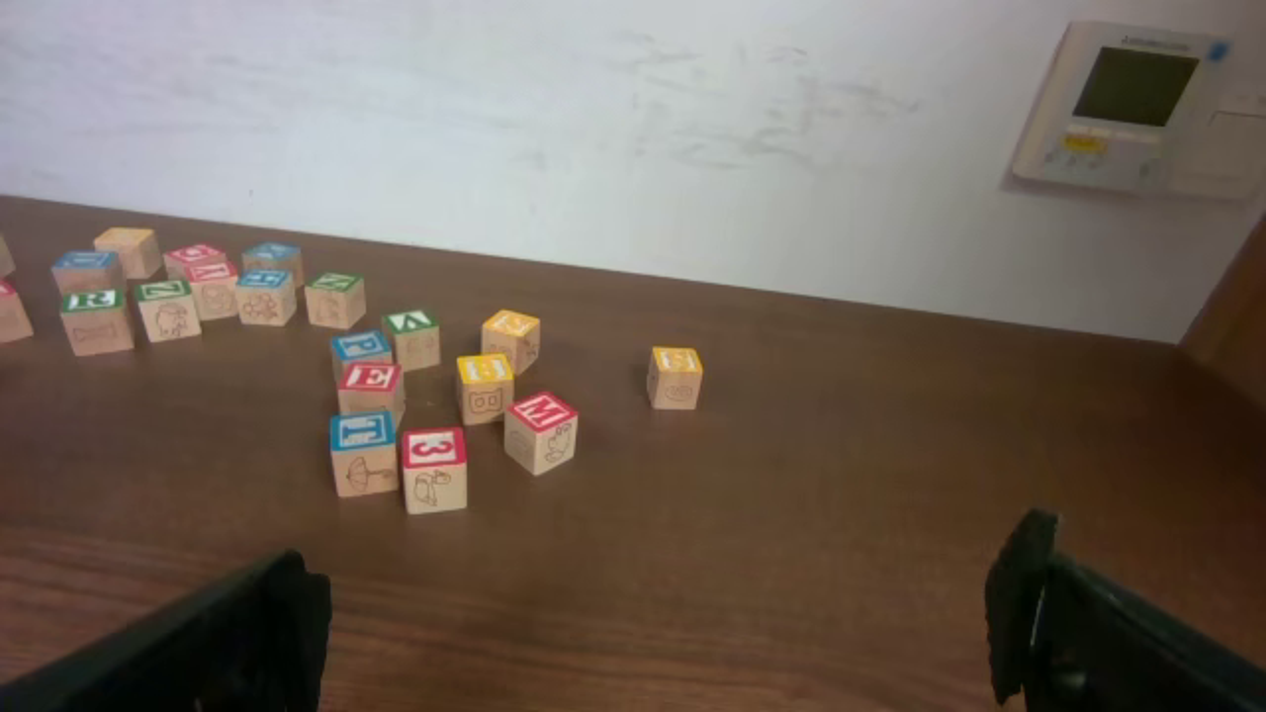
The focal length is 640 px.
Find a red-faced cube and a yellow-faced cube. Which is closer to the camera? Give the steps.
Red-faced cube: at (370, 386), depth ≈ 36.4 cm
Yellow-faced cube: at (675, 376), depth ≈ 42.1 cm
Compare the depths: 36.4 < 42.1
Closer to the camera: red-faced cube
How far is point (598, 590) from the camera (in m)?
0.300
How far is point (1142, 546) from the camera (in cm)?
37.4
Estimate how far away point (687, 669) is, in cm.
27.1
